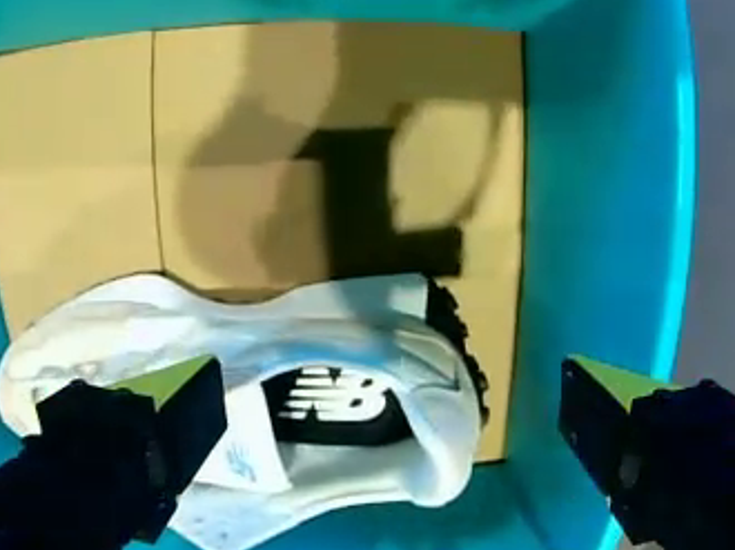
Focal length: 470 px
### Please compute the straight-line distance between the surface at column 511, row 339 and the surface at column 199, row 177.
a) 72.4 centimeters b) 11.1 centimeters c) 20.8 centimeters d) 38.8 centimeters
c

### Please compute the straight-line distance between the surface at column 702, row 152 and the surface at column 121, row 5.
a) 17.2 centimeters b) 77.0 centimeters c) 36.4 centimeters
c

### Please compute the straight-line distance between the surface at column 598, row 254 and the surface at column 81, row 152.
a) 126.6 centimeters b) 28.2 centimeters c) 13.3 centimeters d) 59.8 centimeters
b

### What's the camera's distance to the surface at column 121, row 5?
a) 29.3 centimeters b) 17.3 centimeters c) 83.5 centimeters d) 49.5 centimeters
b

